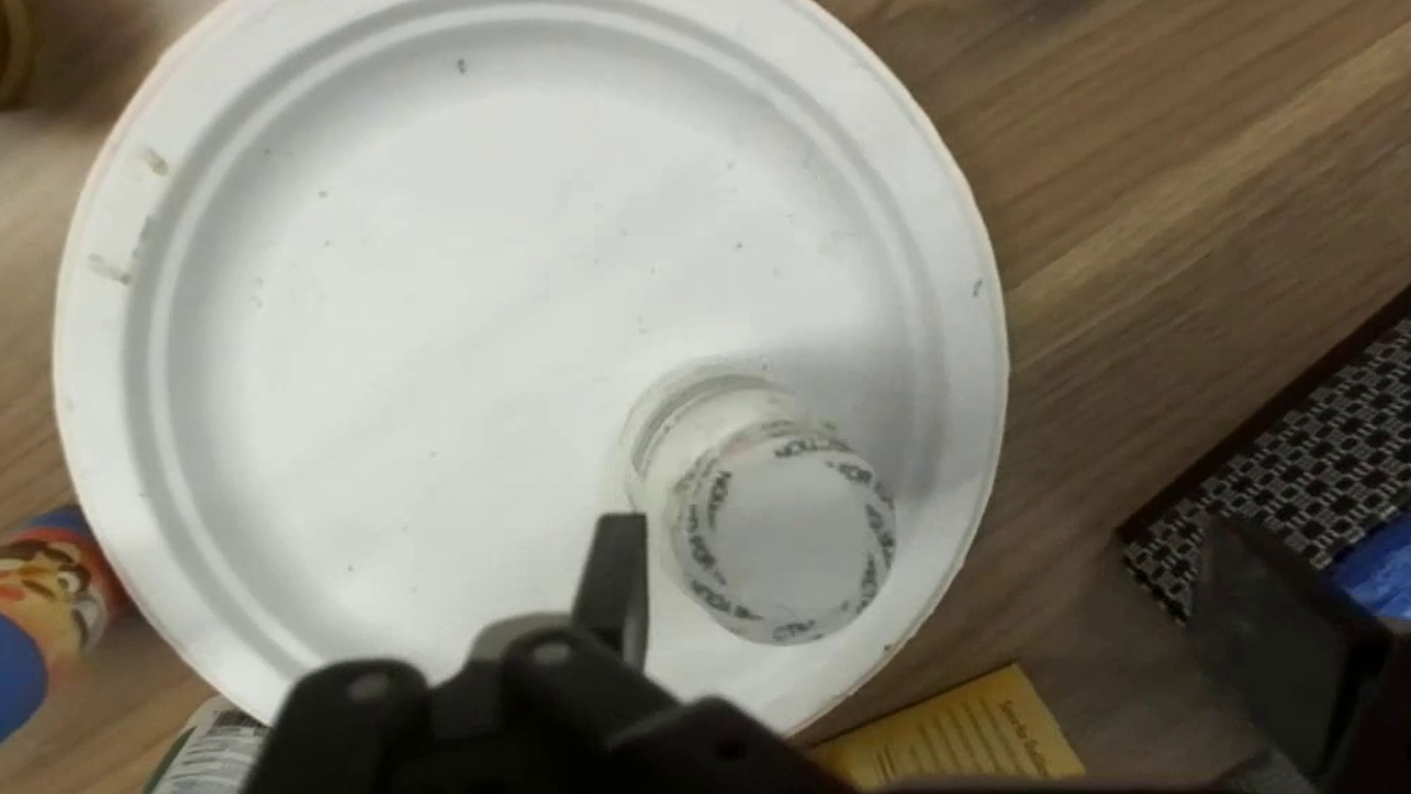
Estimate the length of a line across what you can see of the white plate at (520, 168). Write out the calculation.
Physical span ≈ 20.9 cm
Opposite edges: (59, 301), (1003, 325)
Span in the image = √((1003 - 59)² + (325 - 301)²) = 944 px
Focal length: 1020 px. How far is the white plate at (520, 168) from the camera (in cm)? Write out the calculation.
Depth = focal length × physical span / span in the image = 1020 × 20.9 / 944 = 22.6 cm
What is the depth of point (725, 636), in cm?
28.0
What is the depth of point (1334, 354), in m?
0.27
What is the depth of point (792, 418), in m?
0.21
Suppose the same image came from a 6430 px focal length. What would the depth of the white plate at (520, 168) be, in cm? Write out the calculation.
Depth = focal length × physical span / span in the image = 6430 × 20.9 / 944 = 142.4 cm
